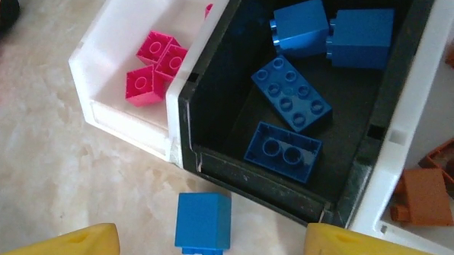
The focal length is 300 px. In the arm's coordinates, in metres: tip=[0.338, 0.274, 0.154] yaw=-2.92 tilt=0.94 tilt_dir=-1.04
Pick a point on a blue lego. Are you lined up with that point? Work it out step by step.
Blue lego: at (204, 213)
Going straight down, the gripper lands at: (286, 250)
Error right in the picture ~ -0.051 m
Error up in the picture ~ 0.026 m
Picture right, in the arm's axes = (cos(yaw), sin(yaw)) = (cos(-2.92), sin(-2.92)) = (-0.976, -0.220)
Picture up, in the arm's axes = (-sin(yaw), cos(yaw)) = (0.220, -0.976)
Move = error right * picture right + error up * picture up = -0.051 * (-0.976, -0.220) + 0.026 * (0.220, -0.976) = (0.055, -0.014) m
Goal = tip + move = (0.338, 0.274) + (0.055, -0.014) = (0.393, 0.260) m
Length of the move = sqrt(0.055**2 + (-0.014)**2) = 0.057 m
Lined up (within 0.02 m)? 0.057 >= 0.02, so no
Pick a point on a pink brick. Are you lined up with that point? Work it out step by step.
Pink brick: at (168, 65)
Going straight down, the gripper lands at: (286, 250)
Error right in the picture ~ -0.092 m
Error up in the picture ~ 0.168 m
Picture right, in the arm's axes = (cos(yaw), sin(yaw)) = (cos(-2.92), sin(-2.92)) = (-0.976, -0.220)
Picture up, in the arm's axes = (-sin(yaw), cos(yaw)) = (0.220, -0.976)
Move = error right * picture right + error up * picture up = -0.092 * (-0.976, -0.220) + 0.168 * (0.220, -0.976) = (0.127, -0.144) m
Goal = tip + move = (0.338, 0.274) + (0.127, -0.144) = (0.465, 0.130) m
Length of the move = sqrt(0.127**2 + (-0.144)**2) = 0.192 m
Lined up (within 0.02 m)? 0.192 >= 0.02, so no
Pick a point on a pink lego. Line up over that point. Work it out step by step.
Pink lego: at (145, 84)
Going straight down, the gripper lands at: (286, 250)
Error right in the picture ~ -0.114 m
Error up in the picture ~ 0.149 m
Picture right, in the arm's axes = (cos(yaw), sin(yaw)) = (cos(-2.92), sin(-2.92)) = (-0.976, -0.220)
Picture up, in the arm's axes = (-sin(yaw), cos(yaw)) = (0.220, -0.976)
Move = error right * picture right + error up * picture up = -0.114 * (-0.976, -0.220) + 0.149 * (0.220, -0.976) = (0.144, -0.120) m
Goal = tip + move = (0.338, 0.274) + (0.144, -0.120) = (0.482, 0.154) m
Length of the move = sqrt(0.144**2 + (-0.120)**2) = 0.187 m
Lined up before the move (within 0.02 m)? 0.187 >= 0.02, so no
